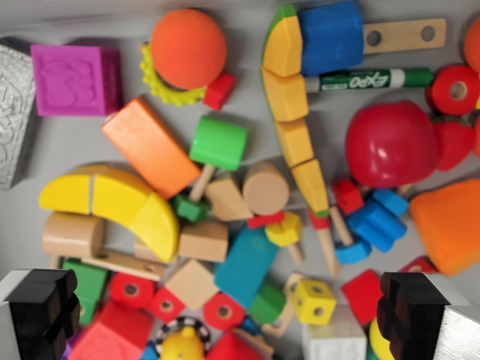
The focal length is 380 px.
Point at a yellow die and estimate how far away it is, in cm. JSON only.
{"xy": [313, 299], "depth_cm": 38.8}
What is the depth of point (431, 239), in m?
0.372
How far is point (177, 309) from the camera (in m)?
0.416
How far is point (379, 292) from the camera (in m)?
0.401
